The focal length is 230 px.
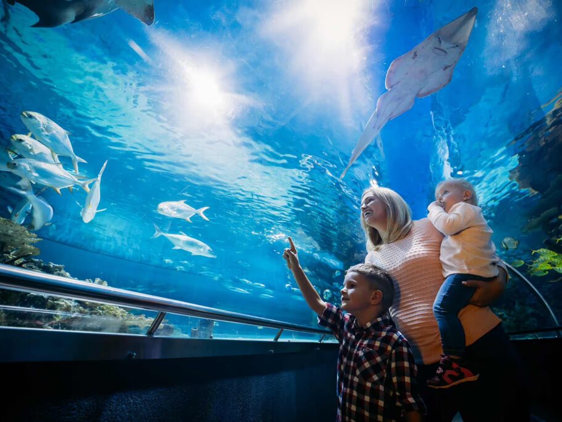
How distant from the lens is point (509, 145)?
8.15 metres

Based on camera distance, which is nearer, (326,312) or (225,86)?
(326,312)

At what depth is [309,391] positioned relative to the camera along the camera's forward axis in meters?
2.94

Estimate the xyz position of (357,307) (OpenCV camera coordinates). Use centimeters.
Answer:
(53, 68, 165)

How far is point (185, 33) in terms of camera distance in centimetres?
499

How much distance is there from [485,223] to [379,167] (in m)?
6.67

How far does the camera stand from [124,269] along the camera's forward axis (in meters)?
37.1

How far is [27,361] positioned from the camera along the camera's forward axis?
3.16 feet

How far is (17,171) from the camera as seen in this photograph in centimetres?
574

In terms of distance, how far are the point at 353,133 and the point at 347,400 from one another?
21.9ft

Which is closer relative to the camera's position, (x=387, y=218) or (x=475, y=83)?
(x=387, y=218)

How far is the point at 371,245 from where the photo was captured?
2182 mm

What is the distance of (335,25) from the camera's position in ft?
14.9

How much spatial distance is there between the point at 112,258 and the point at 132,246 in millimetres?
7428

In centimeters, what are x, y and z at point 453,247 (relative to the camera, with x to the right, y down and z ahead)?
(114, 24, 157)

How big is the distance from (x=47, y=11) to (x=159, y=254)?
3184 cm

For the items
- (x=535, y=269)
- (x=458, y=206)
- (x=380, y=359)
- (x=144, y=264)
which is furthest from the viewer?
(x=144, y=264)

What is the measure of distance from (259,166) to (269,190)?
187cm

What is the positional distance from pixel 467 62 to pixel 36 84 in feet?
44.7

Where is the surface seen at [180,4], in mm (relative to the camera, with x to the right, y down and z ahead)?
(-1996, -4088, 4559)

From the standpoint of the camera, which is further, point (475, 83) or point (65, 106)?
point (65, 106)

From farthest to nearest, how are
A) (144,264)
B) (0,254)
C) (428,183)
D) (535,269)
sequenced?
(144,264), (535,269), (428,183), (0,254)

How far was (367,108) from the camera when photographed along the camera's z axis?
6.21 meters
